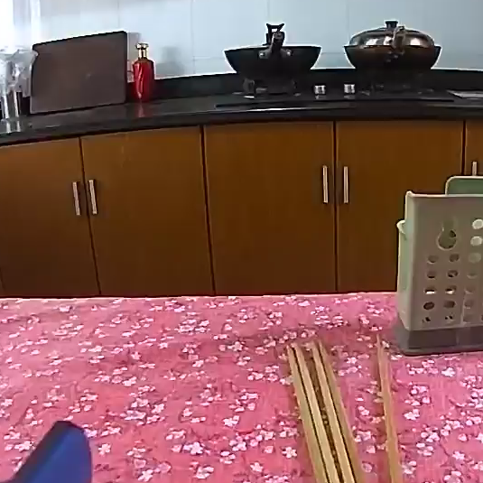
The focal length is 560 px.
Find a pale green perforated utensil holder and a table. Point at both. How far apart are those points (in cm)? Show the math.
Pale green perforated utensil holder: at (473, 263), depth: about 45.3 cm
Table: at (146, 407), depth: about 40.4 cm
Difference across the image: about 28.4 cm
Depth difference = 45.3 - 40.4 = 4.9 cm
Total distance = sqrt(difference across the image^2 + depth difference^2) = sqrt(28.4^2 + 4.9^2) = 28.8 cm
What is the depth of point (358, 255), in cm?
169.0
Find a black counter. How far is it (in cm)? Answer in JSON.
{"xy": [417, 105], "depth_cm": 155.6}
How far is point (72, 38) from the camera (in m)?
1.903
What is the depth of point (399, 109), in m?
1.535
